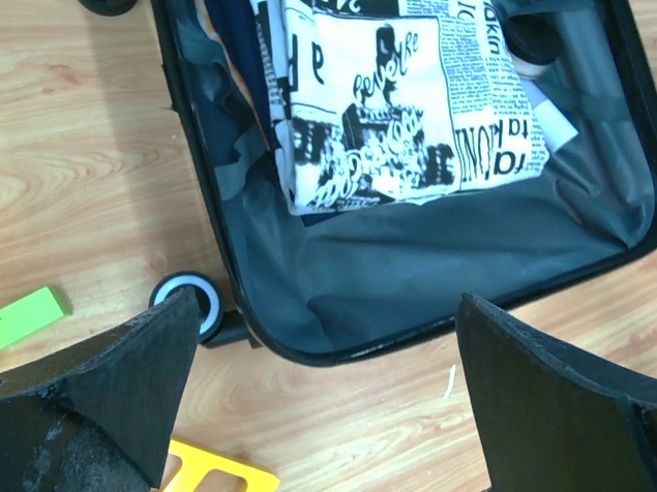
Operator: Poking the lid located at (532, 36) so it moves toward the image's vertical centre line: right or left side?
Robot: Right
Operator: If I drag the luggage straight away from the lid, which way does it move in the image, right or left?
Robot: Left
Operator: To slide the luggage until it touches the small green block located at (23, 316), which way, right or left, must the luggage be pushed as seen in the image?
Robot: Left
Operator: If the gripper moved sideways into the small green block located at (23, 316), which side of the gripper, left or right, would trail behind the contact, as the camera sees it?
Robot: Right
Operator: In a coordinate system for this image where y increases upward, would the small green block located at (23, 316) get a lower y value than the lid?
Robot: Yes
